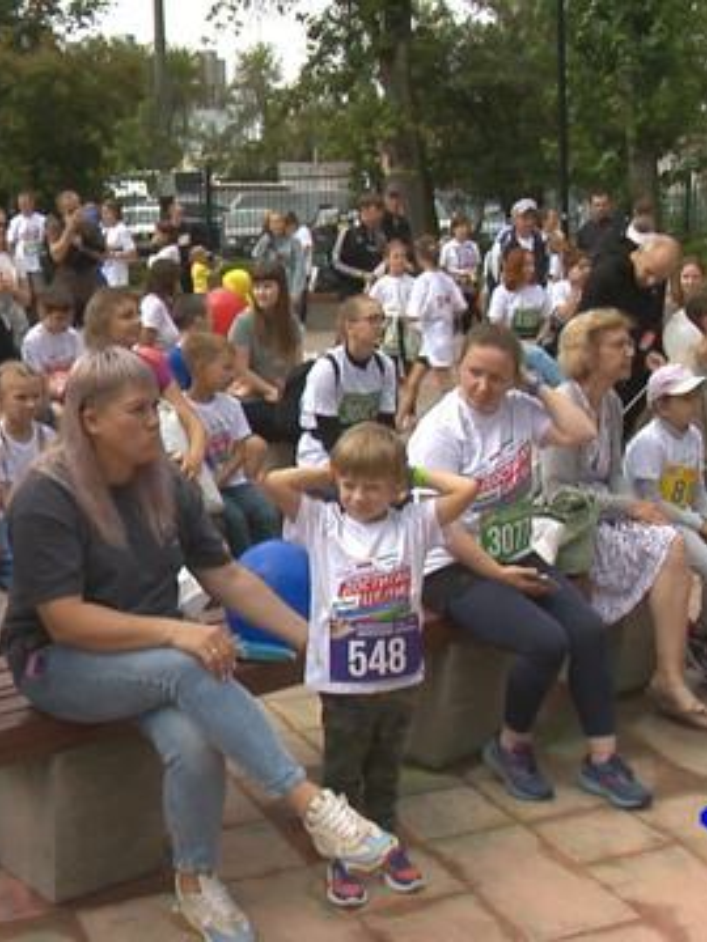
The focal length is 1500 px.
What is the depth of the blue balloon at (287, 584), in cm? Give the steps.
Endpoints: (273, 538), (274, 647)
Physical span ~ 31.5 cm
Apparent span = sqrt((274 - 273)**2 + (647 - 538)**2) = 109 px
Distance from the camera = focal length * physical span / apparent span = 1500 * 31.5 / 109 = 433.5 cm
